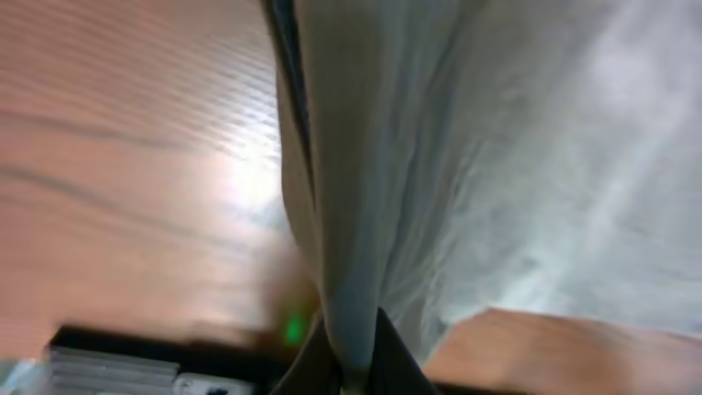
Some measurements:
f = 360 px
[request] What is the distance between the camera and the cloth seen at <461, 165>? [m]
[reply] 0.244
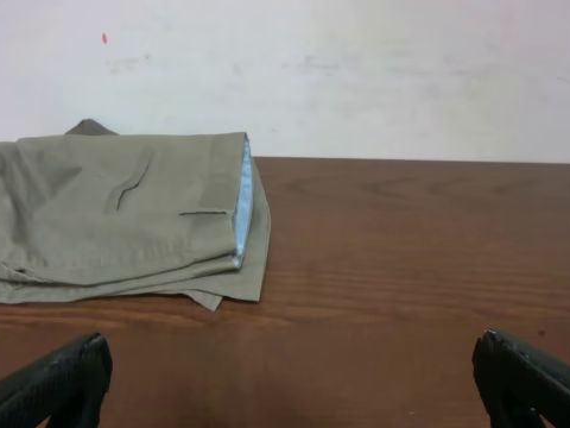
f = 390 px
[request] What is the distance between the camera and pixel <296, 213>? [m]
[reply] 0.471
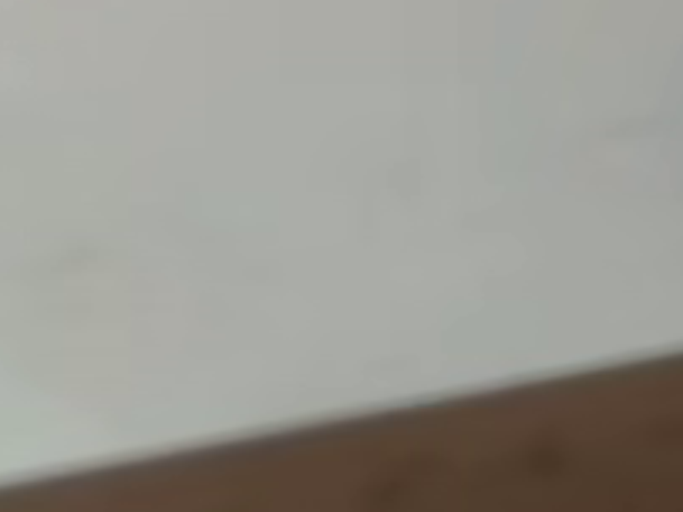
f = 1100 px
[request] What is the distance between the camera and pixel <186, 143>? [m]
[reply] 0.586
